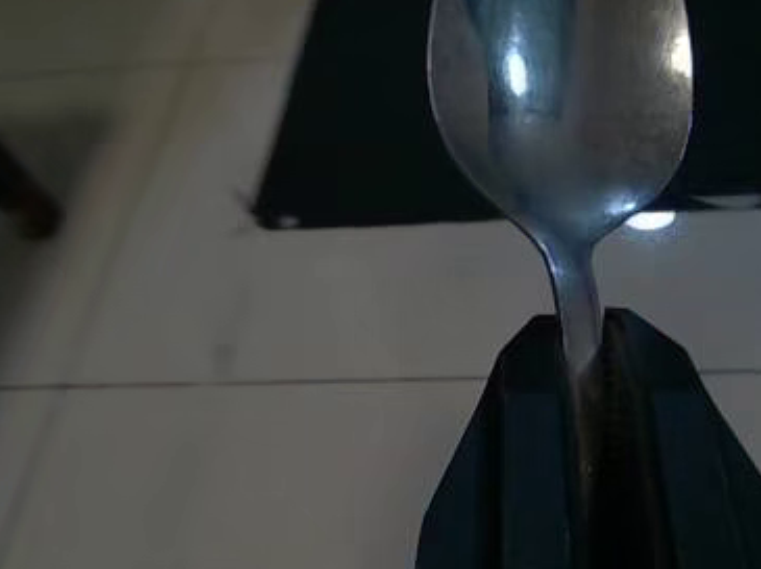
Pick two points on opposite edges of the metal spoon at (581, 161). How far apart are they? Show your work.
Actual size ~ 3.1 cm
Endpoints: (468, 173), (682, 152)
Size in pixels = sqrt((682 - 468)**2 + (173 - 152)**2) = 215 px
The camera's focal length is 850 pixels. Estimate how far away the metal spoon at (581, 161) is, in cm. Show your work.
Distance = focal length * actual size / size in pixels = 850 * 3.1 / 215 = 12.3 cm
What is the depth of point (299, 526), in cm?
80.8
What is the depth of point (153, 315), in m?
0.98
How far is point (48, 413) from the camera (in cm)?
91.7
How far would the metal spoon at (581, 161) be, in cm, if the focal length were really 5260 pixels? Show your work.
Distance = focal length * actual size / size in pixels = 5260 * 3.1 / 215 = 75.8 cm
